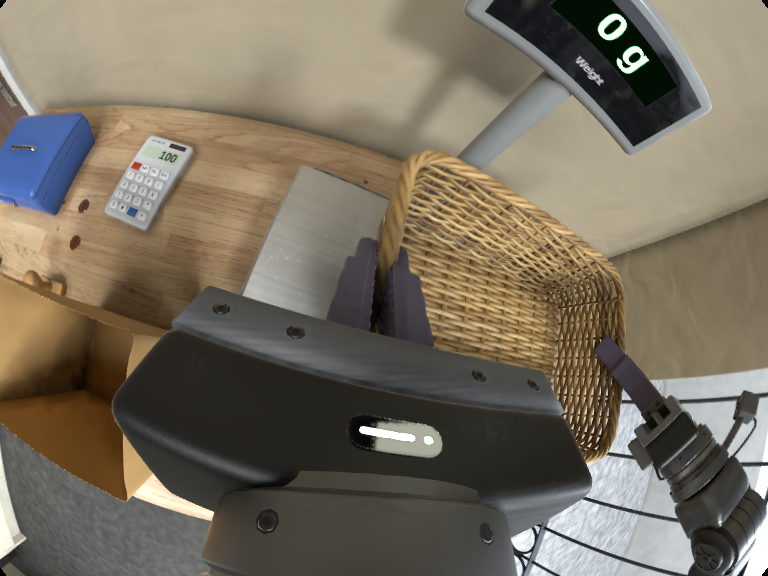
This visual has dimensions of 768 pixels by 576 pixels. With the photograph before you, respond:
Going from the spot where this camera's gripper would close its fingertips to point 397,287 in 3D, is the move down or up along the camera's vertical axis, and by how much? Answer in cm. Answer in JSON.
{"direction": "down", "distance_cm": 1.9}

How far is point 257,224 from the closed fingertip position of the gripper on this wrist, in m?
0.258

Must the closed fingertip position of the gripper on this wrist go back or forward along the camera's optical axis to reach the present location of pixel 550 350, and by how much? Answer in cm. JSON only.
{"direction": "forward", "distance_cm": 12.6}

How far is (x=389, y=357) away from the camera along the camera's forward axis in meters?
0.071

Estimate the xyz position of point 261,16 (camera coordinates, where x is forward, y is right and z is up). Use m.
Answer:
(0.211, -0.148, 0.328)

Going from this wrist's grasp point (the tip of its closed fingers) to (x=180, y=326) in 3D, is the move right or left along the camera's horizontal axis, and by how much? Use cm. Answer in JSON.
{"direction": "left", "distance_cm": 4.5}

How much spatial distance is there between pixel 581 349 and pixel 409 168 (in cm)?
28.9

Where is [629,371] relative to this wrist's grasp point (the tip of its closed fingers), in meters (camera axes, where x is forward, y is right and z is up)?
(0.023, 0.254, -0.104)

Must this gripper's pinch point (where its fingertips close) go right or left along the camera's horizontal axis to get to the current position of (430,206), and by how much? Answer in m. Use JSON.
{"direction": "right", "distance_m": 0.043}

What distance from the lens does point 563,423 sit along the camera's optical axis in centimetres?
6.3

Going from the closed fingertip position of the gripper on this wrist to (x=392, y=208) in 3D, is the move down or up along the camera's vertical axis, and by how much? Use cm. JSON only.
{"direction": "up", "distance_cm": 2.9}

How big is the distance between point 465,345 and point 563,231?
14.4 centimetres

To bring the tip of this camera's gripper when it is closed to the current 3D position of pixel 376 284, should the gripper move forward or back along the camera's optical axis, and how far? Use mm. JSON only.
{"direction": "back", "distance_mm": 35}

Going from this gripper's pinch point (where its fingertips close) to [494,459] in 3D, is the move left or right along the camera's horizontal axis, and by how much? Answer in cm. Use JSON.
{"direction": "right", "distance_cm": 2.6}

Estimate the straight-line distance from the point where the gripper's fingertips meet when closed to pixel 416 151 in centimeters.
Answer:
34.2

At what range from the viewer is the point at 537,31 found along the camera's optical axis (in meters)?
0.107

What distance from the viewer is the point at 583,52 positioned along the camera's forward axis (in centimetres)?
10.5

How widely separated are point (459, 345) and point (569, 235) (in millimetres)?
151

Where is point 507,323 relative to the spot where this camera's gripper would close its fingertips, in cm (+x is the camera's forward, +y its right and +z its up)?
(10.9, 13.9, -5.8)

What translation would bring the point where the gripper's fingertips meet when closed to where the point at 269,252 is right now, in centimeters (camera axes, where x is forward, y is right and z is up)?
(7.7, -10.8, 1.6)
